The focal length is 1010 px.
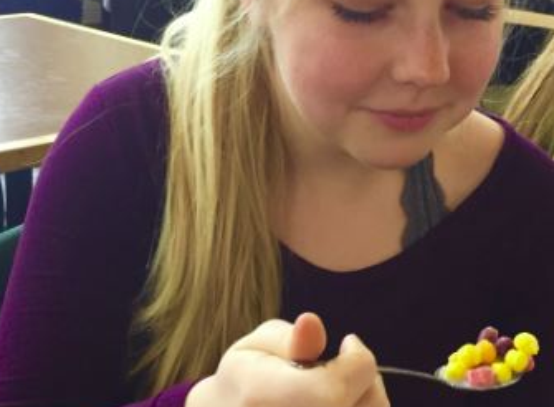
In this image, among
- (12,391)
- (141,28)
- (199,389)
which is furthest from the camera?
(141,28)

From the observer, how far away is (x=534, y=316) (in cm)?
101

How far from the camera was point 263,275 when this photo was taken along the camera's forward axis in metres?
0.91

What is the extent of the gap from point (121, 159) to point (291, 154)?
164mm

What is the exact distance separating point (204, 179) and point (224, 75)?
10 cm

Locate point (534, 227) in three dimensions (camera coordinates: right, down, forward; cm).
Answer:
(25, 2, 100)

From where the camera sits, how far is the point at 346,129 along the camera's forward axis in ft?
2.69

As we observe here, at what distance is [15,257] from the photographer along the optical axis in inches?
35.8

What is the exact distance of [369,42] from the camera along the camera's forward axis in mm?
766

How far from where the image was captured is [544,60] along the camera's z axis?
1.38m

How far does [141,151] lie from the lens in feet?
3.01

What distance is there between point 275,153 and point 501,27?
0.24 meters

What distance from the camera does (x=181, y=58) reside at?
3.15 ft

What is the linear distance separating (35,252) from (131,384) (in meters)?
0.17

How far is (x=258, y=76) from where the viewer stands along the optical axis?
3.03 ft

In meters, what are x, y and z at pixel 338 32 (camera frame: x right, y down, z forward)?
(0.05, -0.13, 0.77)

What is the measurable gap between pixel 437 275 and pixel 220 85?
271 millimetres

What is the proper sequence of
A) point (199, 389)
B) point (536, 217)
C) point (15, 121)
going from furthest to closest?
1. point (15, 121)
2. point (536, 217)
3. point (199, 389)

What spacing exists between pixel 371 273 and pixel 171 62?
0.28 metres

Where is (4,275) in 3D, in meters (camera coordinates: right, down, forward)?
(-0.28, 0.07, 1.02)

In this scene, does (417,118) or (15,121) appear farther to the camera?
(15,121)

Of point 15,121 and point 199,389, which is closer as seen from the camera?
point 199,389

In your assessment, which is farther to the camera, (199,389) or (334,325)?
(334,325)
